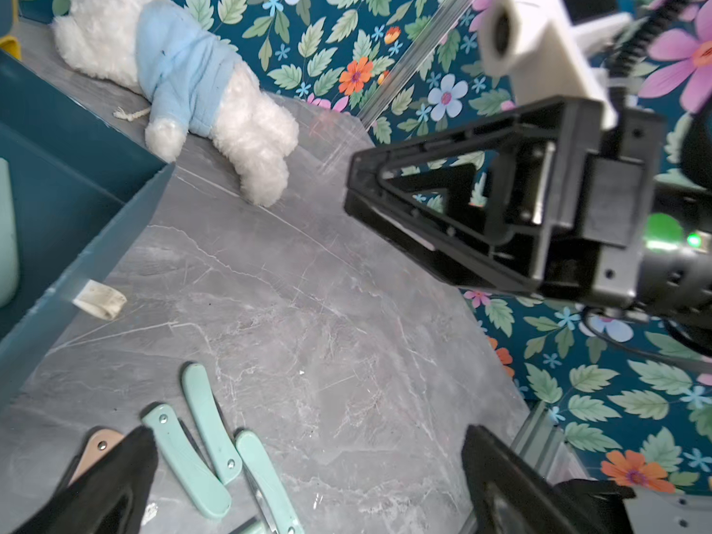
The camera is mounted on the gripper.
Q1. What does the arm have to do, in the gripper's frame, to bring its fingertips to the teal knife located at [208, 494]?
1. 8.6 cm right, 18.4 cm down and 8.8 cm forward
2. 8.6 cm right, 18.4 cm up and 8.8 cm forward
3. 8.6 cm left, 18.4 cm down and 8.8 cm forward
4. 8.6 cm left, 18.4 cm up and 8.8 cm forward
A1. 3.

Q2. Determine how far the end effector tips are from the teal drawer located at [30, 125].
1. 48.9 cm
2. 26.9 cm
A2. 2.

